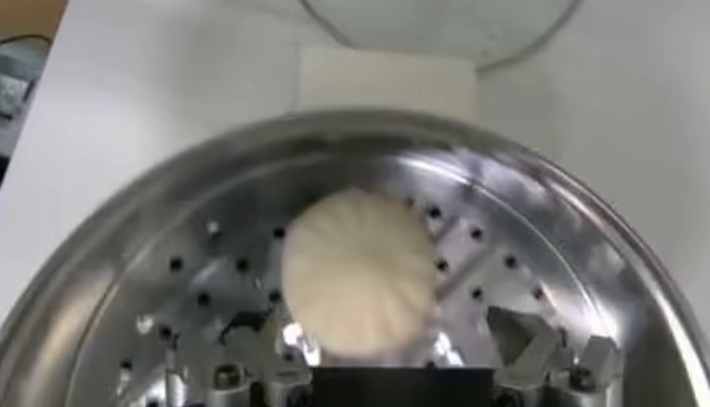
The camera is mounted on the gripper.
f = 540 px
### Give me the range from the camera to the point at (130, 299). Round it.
Approximately 0.27 meters.

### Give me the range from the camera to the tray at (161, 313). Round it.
Approximately 0.27 meters.

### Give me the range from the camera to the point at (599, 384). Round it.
Approximately 0.15 meters.

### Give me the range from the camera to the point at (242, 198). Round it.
Approximately 0.27 meters.

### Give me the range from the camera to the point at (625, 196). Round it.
Approximately 0.44 meters.

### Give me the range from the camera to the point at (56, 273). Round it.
Approximately 0.20 meters.

